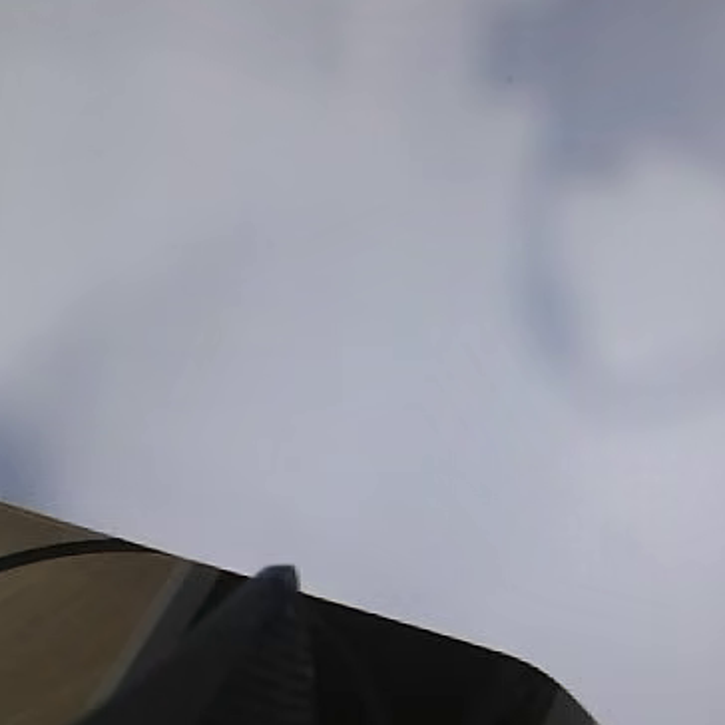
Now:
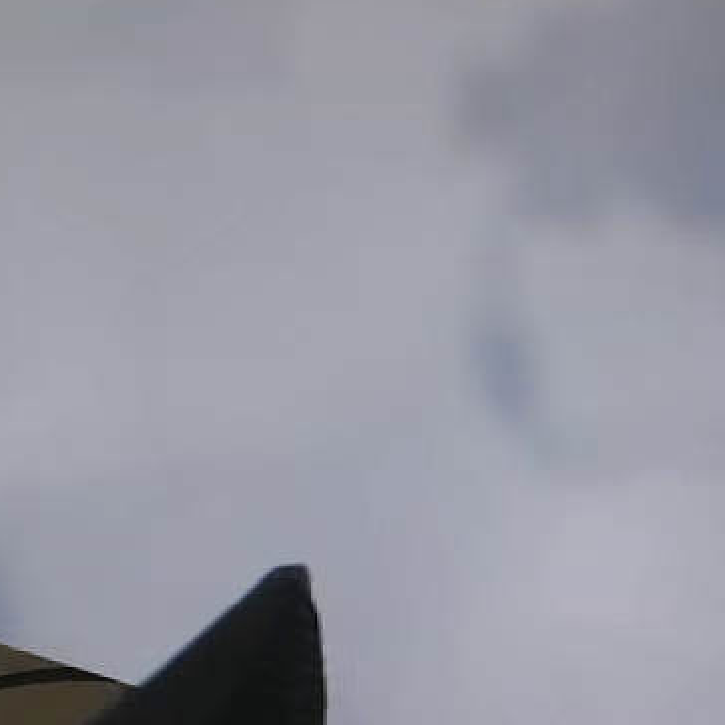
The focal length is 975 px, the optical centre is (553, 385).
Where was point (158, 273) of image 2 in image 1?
[183, 115]
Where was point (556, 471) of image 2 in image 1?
[613, 321]
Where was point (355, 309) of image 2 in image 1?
[393, 148]
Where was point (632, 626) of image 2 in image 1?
[696, 487]
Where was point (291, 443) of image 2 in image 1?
[331, 297]
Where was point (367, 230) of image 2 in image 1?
[403, 57]
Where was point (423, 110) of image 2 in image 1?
out of view
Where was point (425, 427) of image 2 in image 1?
[471, 276]
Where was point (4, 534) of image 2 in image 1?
[44, 398]
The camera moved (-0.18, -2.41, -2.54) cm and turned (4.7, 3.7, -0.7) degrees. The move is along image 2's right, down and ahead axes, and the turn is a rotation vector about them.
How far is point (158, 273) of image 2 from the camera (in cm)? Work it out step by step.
In image 1: (183, 115)
Lens distortion: small
Without the rotation = (183, 115) rotated by (-4.7, -3.7, 0.7) degrees = (120, 189)
Disparity in y = 189 - 273 = -84 px
Pixels from centre = 189 - 385 = -196 px
Depth = (focal length × move down - pixels from centre × move ahead) / disparity = (975 × (-2.41) - (-196) × (-2.54)) / (-84) = (-2349.75 - 497.84) / (-84) = -2847.59 / (-84) = 33.9 cm
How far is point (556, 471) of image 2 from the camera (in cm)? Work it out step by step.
In image 1: (613, 321)
Lens distortion: small
Without the rotation = (613, 321) rotated by (-4.7, -3.7, 0.7) degrees = (550, 401)
Disparity in y = 401 - 471 = -70 px
Pixels from centre = 401 - 385 = 16 px
Depth = (focal length × move down - pixels from centre × move ahead) / disparity = (975 × (-2.41) - 16 × (-2.54)) / (-70) = (-2349.75 - (-40.64)) / (-70) = -2309.11 / (-70) = 33.0 cm
